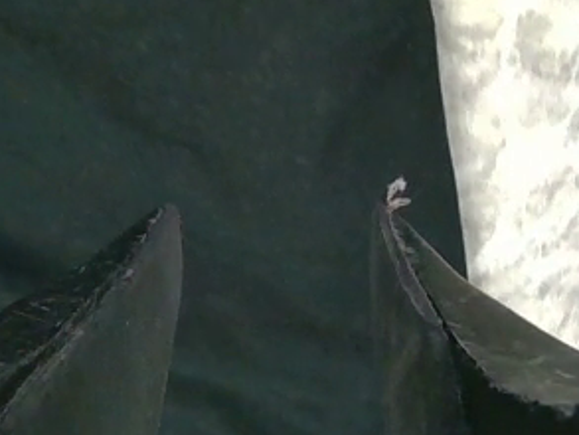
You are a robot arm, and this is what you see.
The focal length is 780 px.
Need depth of the point at [265, 10] from the camera. (Unit: cm) Number only.
Answer:
21.0
what's the real distance the point at [483, 68] to the point at [82, 99]
(Unit: cm) Number only.
Answer:
11.6
farther from camera: the point at [62, 392] or the point at [483, 68]?
Answer:
point at [483, 68]
Depth to the point at [530, 0], please. (Unit: cm) Number only.
Answer:
20.6
